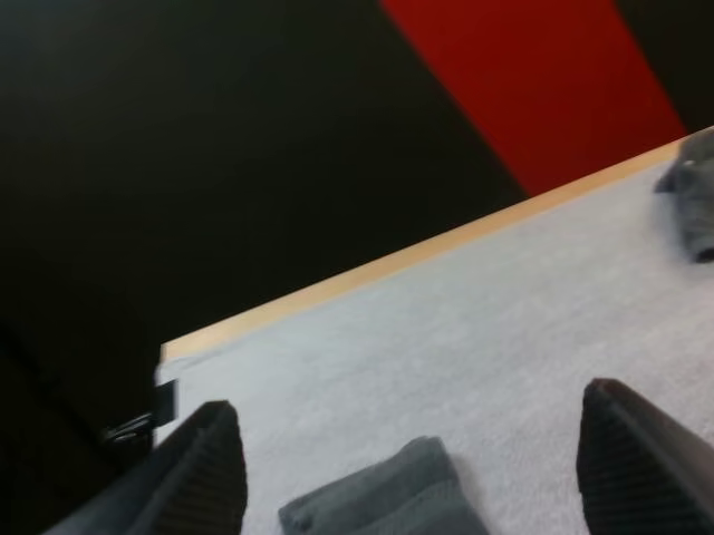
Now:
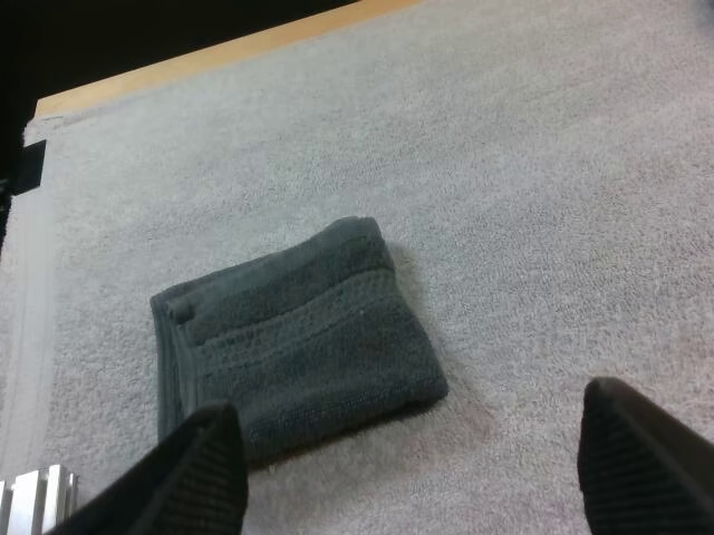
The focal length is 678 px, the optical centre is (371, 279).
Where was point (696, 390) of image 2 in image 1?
out of view
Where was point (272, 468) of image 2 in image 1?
out of view
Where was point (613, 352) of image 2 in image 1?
out of view
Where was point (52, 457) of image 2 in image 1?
out of view
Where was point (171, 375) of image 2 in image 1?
out of view
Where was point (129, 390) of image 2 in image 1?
out of view
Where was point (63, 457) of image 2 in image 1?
out of view
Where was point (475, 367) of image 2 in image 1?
out of view
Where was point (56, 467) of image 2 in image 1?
out of view
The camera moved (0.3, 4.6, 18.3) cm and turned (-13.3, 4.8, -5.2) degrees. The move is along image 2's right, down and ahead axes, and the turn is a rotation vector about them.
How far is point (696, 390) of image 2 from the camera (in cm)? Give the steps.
In image 1: out of view, so can't triangulate
Depth ≈ 31.3 cm
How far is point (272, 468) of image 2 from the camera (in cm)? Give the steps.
In image 1: out of view, so can't triangulate
Depth ≈ 33.6 cm
